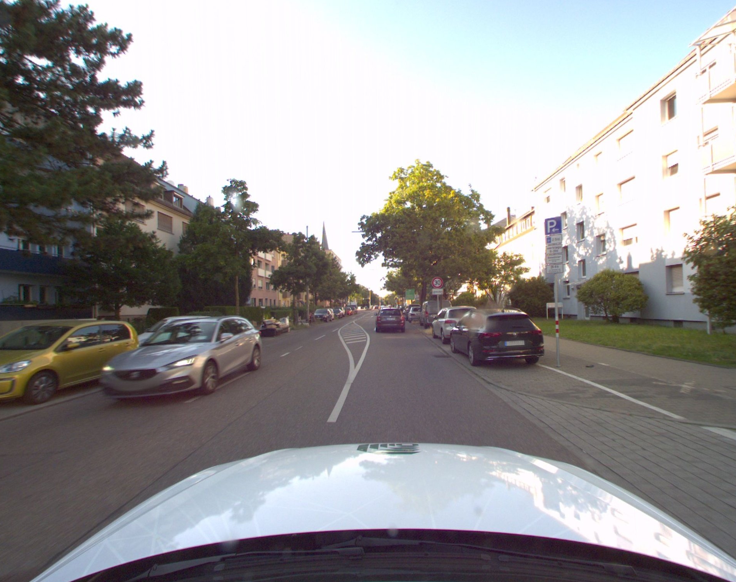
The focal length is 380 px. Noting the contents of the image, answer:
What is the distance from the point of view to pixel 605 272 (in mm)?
20223

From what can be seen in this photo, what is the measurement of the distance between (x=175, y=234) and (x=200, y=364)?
30604mm

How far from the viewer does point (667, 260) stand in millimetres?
18083

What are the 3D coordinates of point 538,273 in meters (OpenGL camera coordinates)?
(16.31, 1.63, -35.17)

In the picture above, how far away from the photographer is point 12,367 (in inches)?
276

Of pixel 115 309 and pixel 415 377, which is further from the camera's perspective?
pixel 115 309

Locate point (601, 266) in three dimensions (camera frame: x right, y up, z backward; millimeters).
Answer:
(15707, 1594, -24620)

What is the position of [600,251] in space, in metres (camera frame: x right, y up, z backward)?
(15.88, 2.63, -24.94)

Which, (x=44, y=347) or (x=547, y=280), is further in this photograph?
(x=547, y=280)

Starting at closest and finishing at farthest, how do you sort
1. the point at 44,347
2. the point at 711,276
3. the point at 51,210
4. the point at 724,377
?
the point at 724,377 < the point at 44,347 < the point at 711,276 < the point at 51,210

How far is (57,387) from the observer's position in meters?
7.51

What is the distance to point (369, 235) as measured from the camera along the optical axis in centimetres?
2865

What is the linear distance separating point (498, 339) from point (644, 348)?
526 cm

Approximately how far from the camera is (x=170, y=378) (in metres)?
7.07

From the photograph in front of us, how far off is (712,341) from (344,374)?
453 inches

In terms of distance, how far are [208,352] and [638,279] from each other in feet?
69.2

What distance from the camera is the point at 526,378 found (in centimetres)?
762

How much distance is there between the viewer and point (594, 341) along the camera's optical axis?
43.1 ft

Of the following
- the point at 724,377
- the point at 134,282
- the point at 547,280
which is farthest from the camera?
the point at 547,280

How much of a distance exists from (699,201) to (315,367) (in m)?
18.3

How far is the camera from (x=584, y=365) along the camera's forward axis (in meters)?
8.74

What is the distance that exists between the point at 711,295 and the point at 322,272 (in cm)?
3163

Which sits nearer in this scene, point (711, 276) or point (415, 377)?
point (415, 377)
